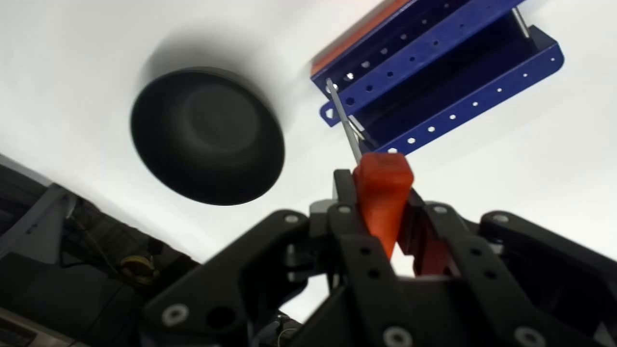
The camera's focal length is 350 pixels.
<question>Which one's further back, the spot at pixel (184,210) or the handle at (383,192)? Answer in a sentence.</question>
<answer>As for the spot at pixel (184,210) and the handle at (383,192), the farther away is the spot at pixel (184,210).</answer>
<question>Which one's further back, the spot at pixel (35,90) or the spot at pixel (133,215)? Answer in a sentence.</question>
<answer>As for the spot at pixel (35,90) and the spot at pixel (133,215), the farther away is the spot at pixel (133,215).</answer>
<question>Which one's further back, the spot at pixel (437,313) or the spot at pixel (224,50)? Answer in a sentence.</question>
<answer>As for the spot at pixel (437,313) and the spot at pixel (224,50), the farther away is the spot at pixel (224,50).</answer>
